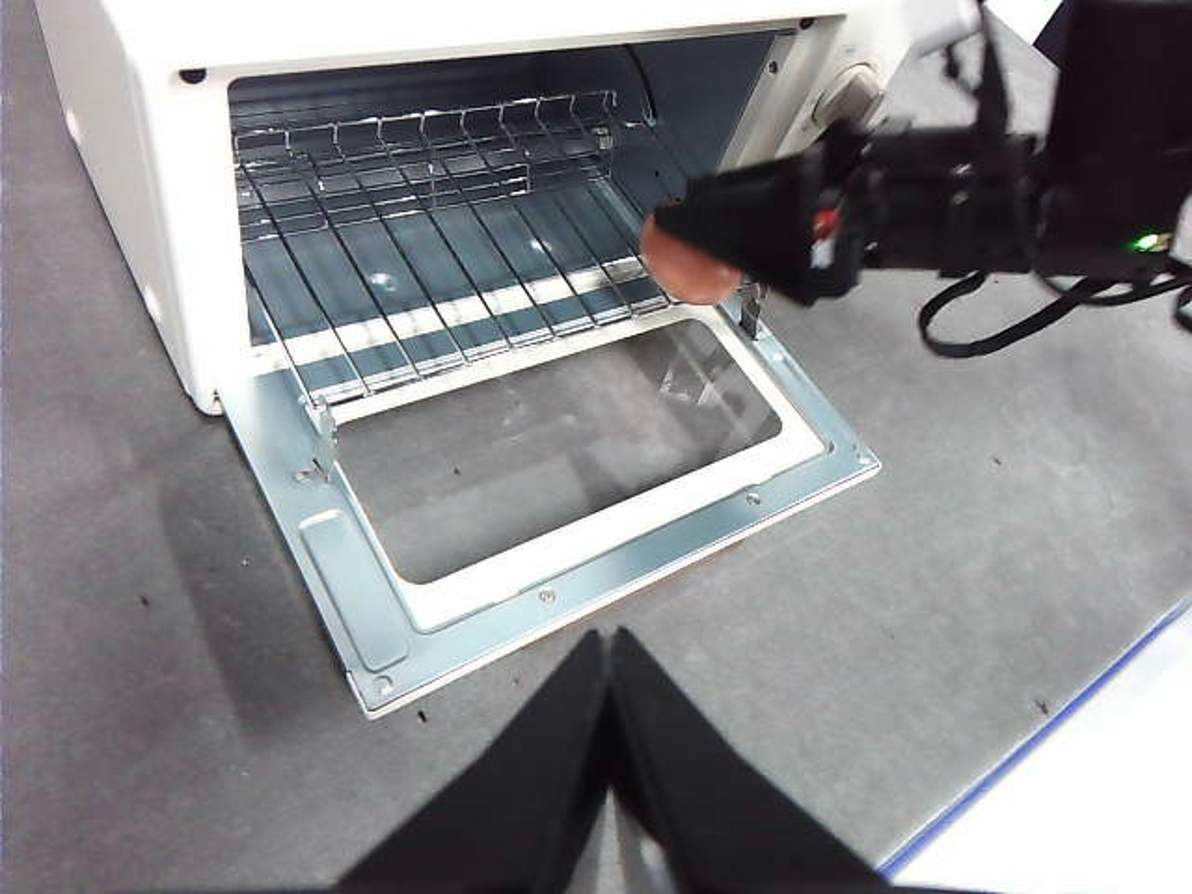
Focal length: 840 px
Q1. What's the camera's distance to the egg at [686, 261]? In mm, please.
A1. 387 millimetres

